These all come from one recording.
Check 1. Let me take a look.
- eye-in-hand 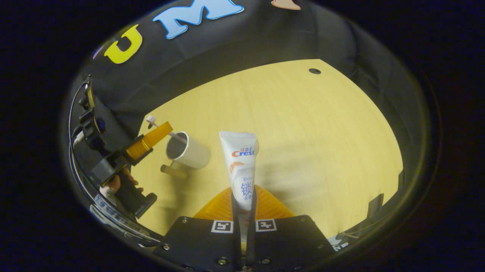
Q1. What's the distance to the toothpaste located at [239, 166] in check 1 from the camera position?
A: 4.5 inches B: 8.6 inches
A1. A

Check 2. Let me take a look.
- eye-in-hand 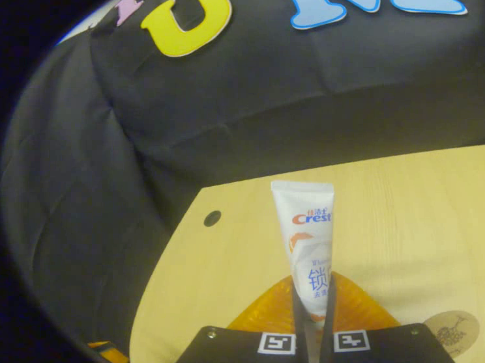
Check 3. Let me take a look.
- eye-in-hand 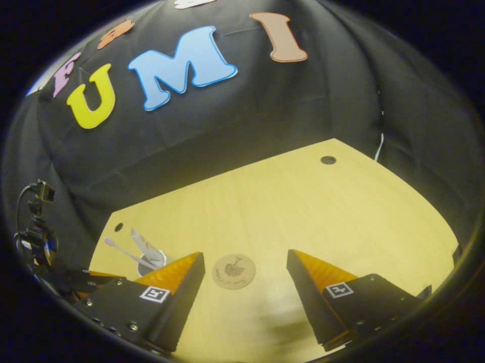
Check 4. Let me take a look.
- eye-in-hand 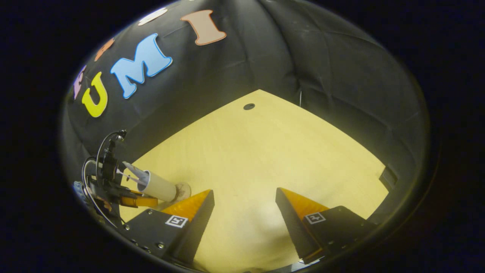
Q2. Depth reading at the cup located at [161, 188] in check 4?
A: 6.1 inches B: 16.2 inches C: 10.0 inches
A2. C

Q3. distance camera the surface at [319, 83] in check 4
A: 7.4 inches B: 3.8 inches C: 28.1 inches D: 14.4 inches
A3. D

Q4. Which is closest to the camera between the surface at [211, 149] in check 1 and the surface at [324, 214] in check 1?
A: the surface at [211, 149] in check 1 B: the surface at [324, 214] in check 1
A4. B

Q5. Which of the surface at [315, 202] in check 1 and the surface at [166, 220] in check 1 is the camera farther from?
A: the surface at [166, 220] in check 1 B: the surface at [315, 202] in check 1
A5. A

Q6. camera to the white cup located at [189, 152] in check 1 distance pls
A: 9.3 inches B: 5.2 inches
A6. A

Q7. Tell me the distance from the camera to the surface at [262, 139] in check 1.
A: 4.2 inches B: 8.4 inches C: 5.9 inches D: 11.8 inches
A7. D

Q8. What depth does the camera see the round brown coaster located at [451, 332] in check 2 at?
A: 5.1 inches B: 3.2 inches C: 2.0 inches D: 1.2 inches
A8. B

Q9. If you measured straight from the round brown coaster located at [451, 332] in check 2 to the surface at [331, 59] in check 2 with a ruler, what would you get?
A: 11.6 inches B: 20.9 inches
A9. B

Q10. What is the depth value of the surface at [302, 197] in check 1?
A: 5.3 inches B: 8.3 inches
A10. B

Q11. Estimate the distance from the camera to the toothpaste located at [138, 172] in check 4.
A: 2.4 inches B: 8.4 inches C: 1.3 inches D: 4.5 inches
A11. B

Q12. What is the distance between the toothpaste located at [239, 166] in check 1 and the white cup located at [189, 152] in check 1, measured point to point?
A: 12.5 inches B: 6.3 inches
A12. B

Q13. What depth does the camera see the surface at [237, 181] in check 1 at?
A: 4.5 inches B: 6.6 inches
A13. A

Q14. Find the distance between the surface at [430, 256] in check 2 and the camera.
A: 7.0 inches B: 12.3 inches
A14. A

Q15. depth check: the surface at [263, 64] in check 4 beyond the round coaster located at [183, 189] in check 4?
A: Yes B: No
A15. A

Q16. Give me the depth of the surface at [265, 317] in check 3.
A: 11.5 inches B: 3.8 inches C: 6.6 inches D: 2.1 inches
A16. C

